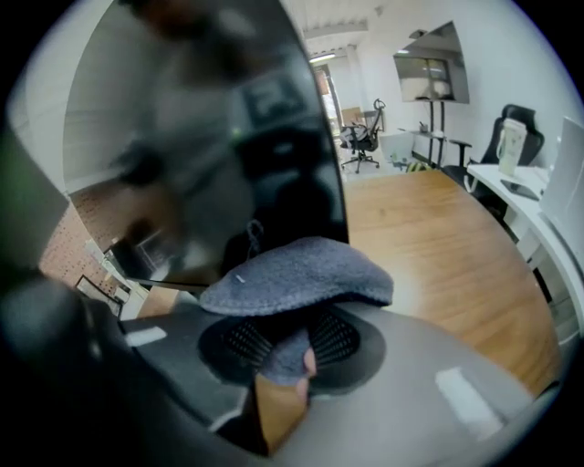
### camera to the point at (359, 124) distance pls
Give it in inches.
60.6

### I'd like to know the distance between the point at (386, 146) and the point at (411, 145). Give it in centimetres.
49.5

